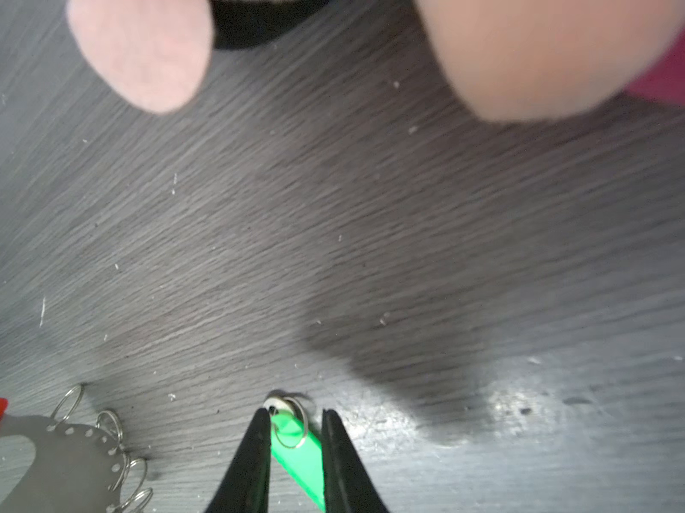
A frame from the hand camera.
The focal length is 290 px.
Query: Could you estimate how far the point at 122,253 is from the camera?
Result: 13.4 centimetres
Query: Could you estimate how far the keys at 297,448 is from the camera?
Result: 11.7 centimetres
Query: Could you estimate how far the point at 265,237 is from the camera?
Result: 11.3 centimetres
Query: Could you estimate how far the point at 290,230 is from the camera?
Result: 11.0 centimetres
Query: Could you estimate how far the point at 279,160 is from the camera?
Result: 10.7 centimetres
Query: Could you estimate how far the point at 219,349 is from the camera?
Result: 12.5 centimetres
